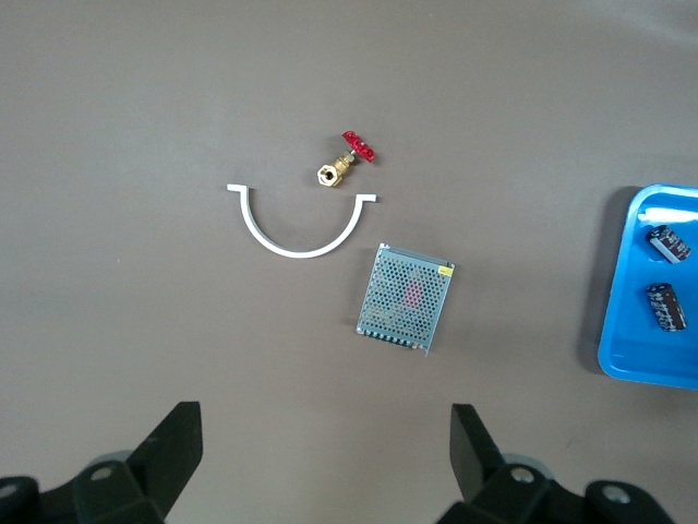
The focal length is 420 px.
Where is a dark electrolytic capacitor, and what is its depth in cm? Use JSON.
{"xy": [665, 305], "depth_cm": 55.8}
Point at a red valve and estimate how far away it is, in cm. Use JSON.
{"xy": [352, 139], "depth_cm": 52.9}
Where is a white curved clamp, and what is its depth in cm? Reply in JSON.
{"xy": [236, 188], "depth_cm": 56.0}
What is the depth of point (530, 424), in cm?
61.3
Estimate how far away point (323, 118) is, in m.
0.567
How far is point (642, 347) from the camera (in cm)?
59.1
